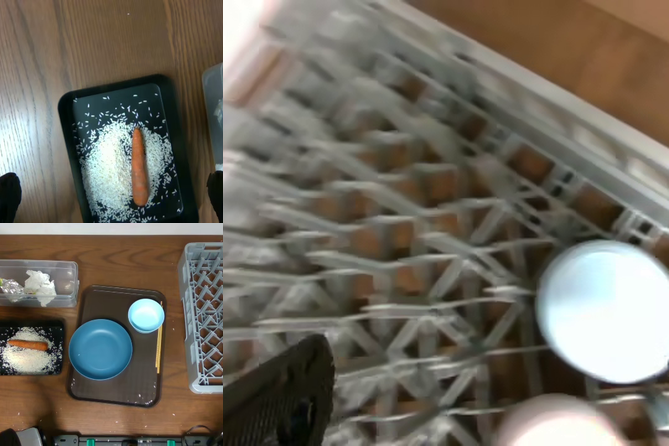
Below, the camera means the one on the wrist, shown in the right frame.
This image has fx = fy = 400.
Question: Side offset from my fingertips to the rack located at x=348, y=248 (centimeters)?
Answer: left 12.2

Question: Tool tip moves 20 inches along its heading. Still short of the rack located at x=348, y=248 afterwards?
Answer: no

